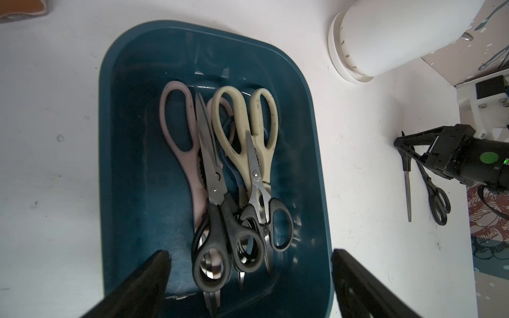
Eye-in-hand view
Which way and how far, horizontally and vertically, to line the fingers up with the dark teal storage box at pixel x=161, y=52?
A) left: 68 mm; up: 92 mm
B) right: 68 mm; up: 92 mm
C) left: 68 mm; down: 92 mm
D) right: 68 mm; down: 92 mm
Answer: A
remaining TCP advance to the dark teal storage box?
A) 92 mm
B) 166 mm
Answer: A
